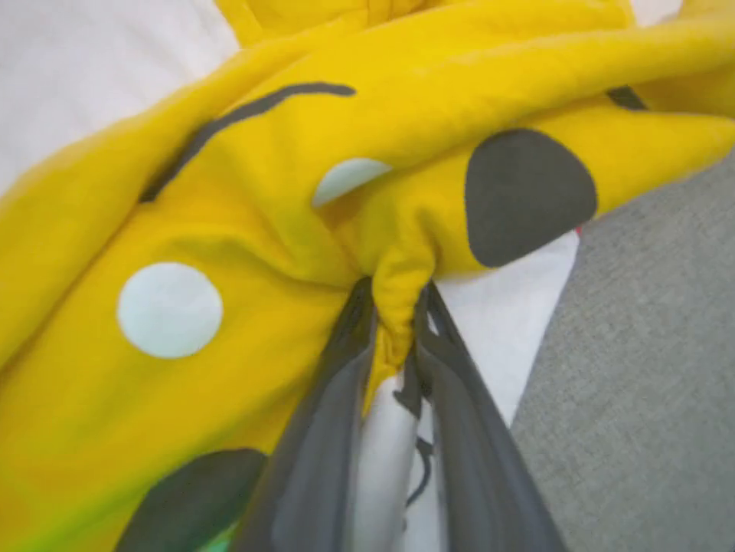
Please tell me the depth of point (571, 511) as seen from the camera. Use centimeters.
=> Approx. 9.4 cm.
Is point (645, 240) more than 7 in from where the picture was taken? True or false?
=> False.
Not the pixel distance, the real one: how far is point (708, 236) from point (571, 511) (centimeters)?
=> Approx. 9.2 cm.
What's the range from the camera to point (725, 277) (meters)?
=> Approx. 0.108 m.
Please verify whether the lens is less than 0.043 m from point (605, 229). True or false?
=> False.
